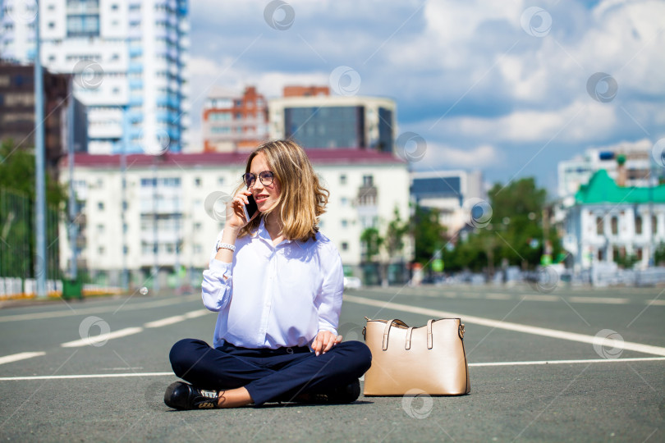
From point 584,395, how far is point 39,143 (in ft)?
87.1

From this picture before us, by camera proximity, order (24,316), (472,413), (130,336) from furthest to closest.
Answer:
(24,316) → (130,336) → (472,413)

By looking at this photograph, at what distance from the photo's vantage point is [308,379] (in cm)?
403

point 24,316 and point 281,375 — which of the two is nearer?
point 281,375

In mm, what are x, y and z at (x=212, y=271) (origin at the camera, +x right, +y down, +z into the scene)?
(-593, 245, 3998)

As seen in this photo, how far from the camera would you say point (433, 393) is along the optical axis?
4383 mm

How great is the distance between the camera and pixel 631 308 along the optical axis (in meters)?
15.3

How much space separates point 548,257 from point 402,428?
218 ft

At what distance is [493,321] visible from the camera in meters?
12.1

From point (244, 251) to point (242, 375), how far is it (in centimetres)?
63

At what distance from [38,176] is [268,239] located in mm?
26137

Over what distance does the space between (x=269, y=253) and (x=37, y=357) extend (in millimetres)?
4661

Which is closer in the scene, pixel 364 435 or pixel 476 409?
pixel 364 435

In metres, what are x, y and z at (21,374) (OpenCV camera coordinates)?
(-2.43, 1.20, 6.33)

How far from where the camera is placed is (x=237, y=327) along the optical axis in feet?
13.5

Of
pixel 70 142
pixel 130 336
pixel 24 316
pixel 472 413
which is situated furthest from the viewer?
pixel 70 142

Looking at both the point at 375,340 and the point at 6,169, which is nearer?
the point at 375,340

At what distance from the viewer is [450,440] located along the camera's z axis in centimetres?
314

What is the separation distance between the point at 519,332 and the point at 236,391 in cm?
618

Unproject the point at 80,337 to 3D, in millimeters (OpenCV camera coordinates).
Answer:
(-3348, 1546, 10781)

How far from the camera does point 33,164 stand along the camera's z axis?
206 feet

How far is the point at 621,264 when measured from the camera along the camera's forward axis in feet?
200

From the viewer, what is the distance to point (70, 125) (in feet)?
137
